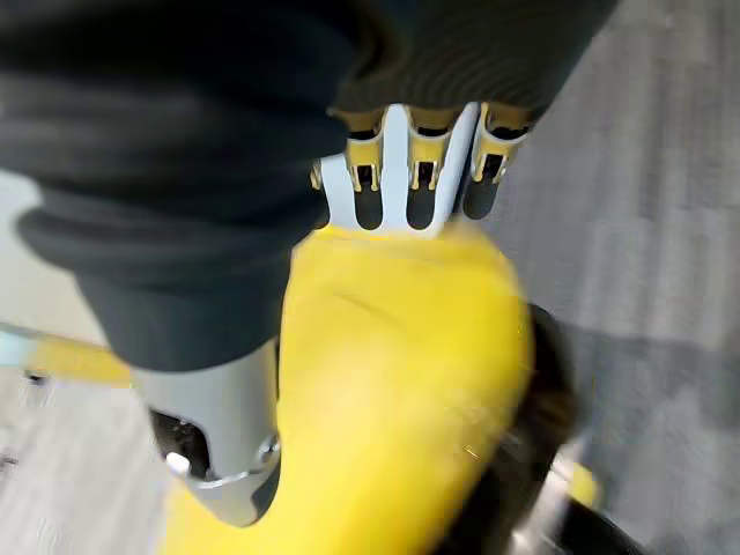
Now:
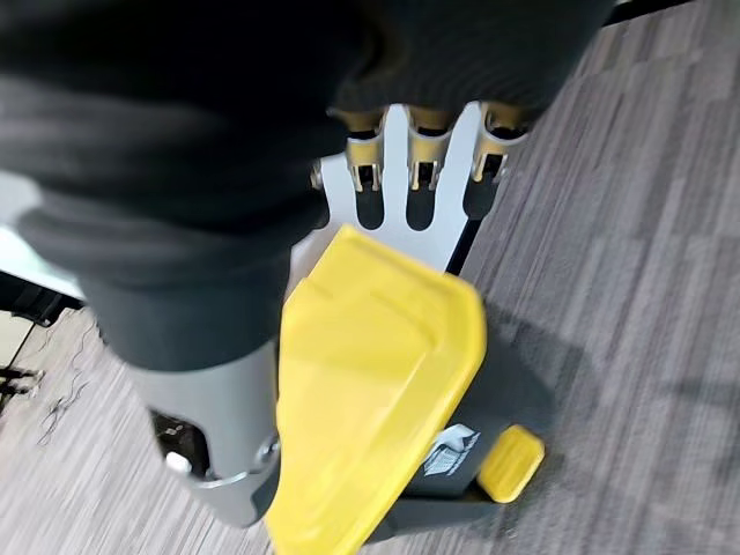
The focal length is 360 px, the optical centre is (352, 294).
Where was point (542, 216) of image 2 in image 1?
[532, 202]
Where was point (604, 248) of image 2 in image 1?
[607, 229]
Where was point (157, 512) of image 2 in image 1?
out of view
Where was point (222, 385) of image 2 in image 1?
on the gripper
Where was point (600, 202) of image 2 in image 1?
[593, 182]
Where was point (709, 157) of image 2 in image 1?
[700, 125]
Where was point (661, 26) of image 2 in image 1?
out of view
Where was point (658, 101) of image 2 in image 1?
[634, 72]
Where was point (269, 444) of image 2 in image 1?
on the gripper
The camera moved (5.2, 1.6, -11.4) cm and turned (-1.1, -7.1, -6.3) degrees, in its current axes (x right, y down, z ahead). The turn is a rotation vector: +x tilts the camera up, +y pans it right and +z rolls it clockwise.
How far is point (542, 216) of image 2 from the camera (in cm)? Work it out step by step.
Match in image 1: (532, 202)
Lens distortion: small
Corrected for the turn = (532, 202) rotated by (1.1, 7.1, 6.3) degrees = (603, 212)
Disparity in x = 603 - 542 = 61 px
Pixels from centre = 603 - 352 = 251 px
Depth = (focal length * move right - pixels from centre * move ahead) / disparity = (360 * 5.2 - 251 * (-11.4)) / 61 = (1872 - (-2861.4)) / 61 = 4733.4 / 61 = 77.6 cm
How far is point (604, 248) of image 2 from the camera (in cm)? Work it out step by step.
Match in image 1: (607, 229)
Lens distortion: small
Corrected for the turn = (607, 229) rotated by (1.1, 7.1, 6.3) degrees = (689, 249)
Disparity in x = 689 - 604 = 85 px
Pixels from centre = 689 - 352 = 337 px
Depth = (focal length * move right - pixels from centre * move ahead) / disparity = (360 * 5.2 - 337 * (-11.4)) / 85 = (1872 - (-3841.8)) / 85 = 5713.8 / 85 = 67.2 cm
